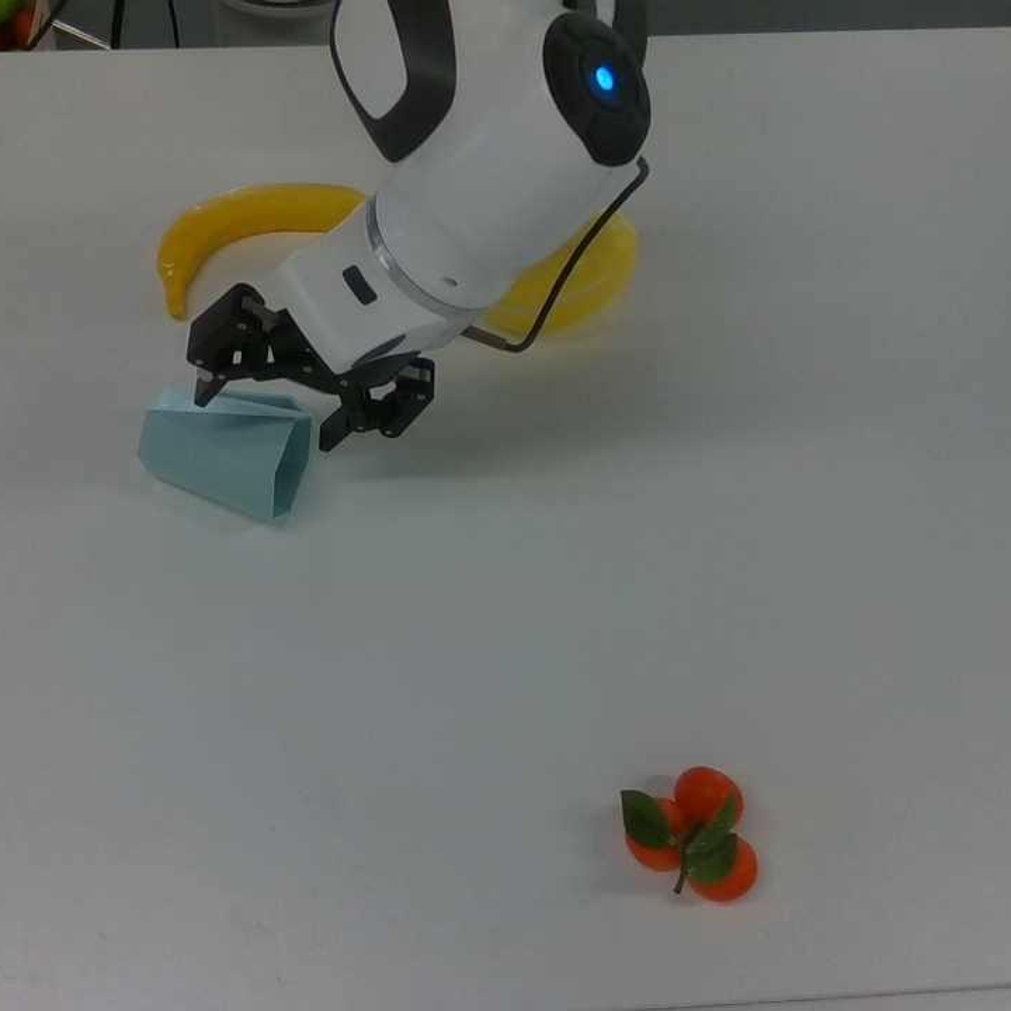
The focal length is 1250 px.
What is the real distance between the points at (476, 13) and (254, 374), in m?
0.263
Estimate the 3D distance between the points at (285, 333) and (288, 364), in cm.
2.2
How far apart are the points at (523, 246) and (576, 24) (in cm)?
10.3
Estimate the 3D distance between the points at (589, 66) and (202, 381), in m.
0.330
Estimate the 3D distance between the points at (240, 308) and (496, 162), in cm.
20.7
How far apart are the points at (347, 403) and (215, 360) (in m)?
0.086
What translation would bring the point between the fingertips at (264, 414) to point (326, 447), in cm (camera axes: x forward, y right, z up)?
1.0, 4.1, -2.1
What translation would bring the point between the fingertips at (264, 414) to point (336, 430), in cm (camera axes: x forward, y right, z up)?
-0.1, 4.8, -1.0
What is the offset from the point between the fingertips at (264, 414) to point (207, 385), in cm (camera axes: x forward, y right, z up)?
-3.9, -3.3, 1.6
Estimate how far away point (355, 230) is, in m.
0.648
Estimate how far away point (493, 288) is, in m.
0.650
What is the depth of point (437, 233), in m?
0.618
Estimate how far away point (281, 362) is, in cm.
75.3
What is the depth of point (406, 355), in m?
0.711
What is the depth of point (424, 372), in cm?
78.2
